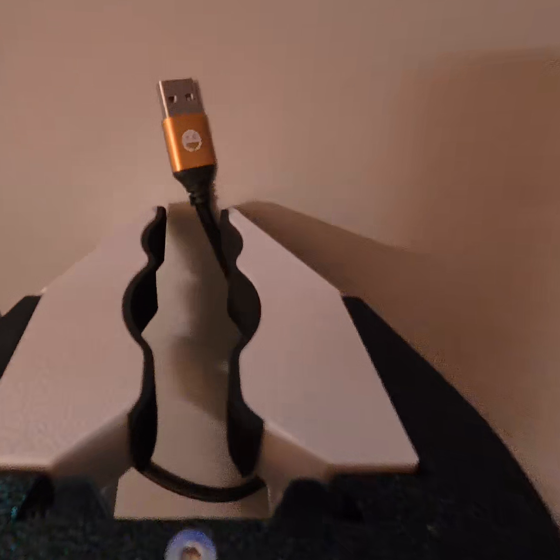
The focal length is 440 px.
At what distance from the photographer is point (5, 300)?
162 millimetres

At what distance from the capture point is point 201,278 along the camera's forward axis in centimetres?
15.8

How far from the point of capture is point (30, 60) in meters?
0.142

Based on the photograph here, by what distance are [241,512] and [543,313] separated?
129mm

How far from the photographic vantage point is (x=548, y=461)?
168 mm

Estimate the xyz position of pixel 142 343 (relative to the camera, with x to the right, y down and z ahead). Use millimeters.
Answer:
(-28, 12, 81)

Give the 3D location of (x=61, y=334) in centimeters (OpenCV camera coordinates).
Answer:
(-4.4, 1.1, 7.9)

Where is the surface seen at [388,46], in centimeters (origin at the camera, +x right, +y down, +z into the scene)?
(3.1, -7.3, 14.0)

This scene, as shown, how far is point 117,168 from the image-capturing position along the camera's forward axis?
5.90 inches

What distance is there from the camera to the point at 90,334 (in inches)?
3.17

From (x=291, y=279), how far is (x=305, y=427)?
0.040m

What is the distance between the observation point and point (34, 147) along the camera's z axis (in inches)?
5.85

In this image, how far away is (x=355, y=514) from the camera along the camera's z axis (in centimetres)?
6.4

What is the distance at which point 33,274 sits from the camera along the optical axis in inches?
6.29
